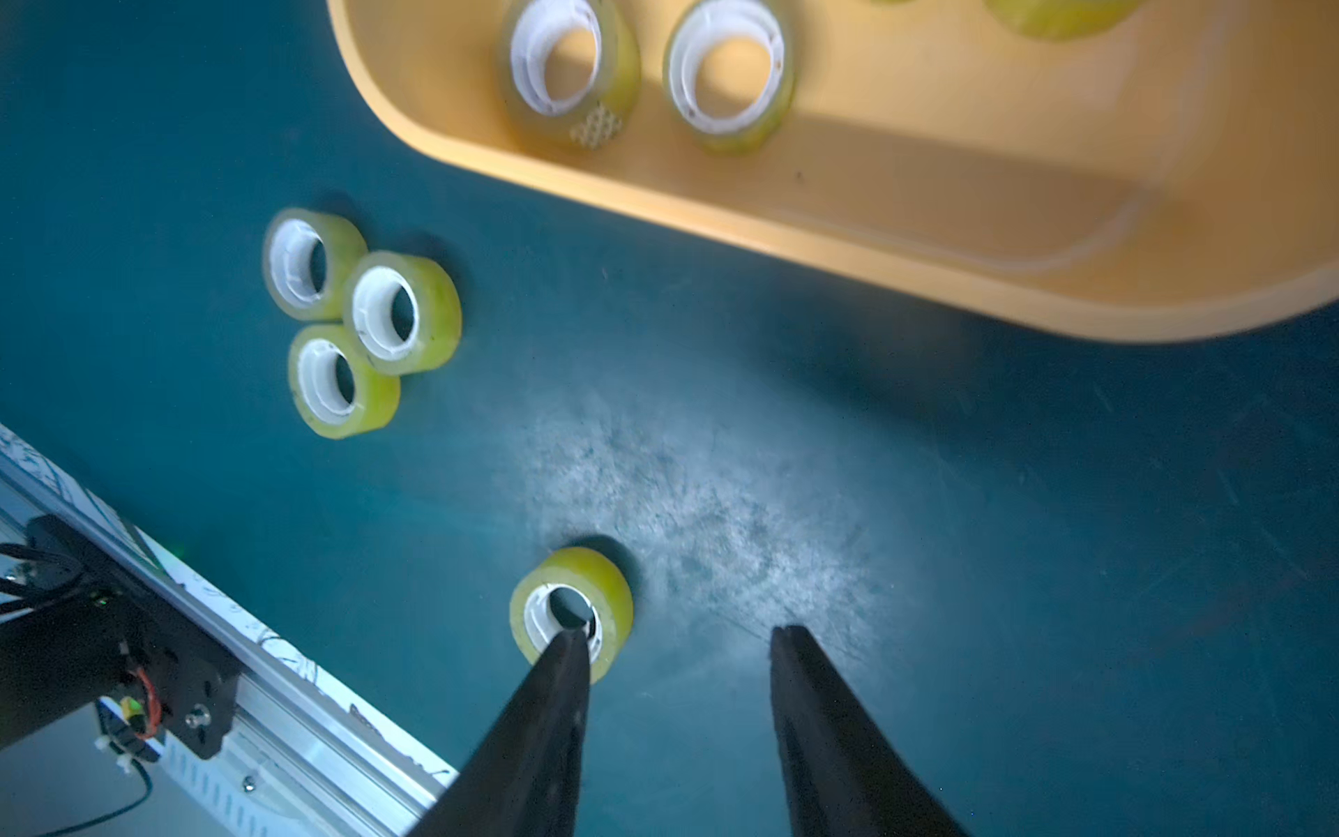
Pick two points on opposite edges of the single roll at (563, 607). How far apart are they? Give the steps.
Real size ≈ 5.2 cm
Edges: (513, 592), (632, 628)
Size in pixels = √((632 − 513)² + (628 − 592)²) = 124 px
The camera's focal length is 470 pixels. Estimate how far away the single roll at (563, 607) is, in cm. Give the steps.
Distance = focal length × real size / size in pixels = 470 × 5.2 / 124 = 19.7 cm
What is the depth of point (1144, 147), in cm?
13.1
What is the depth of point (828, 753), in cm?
6.6
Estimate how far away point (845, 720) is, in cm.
6.9
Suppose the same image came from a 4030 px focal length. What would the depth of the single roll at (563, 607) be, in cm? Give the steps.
Distance = focal length × real size / size in pixels = 4030 × 5.2 / 124 = 169.0 cm
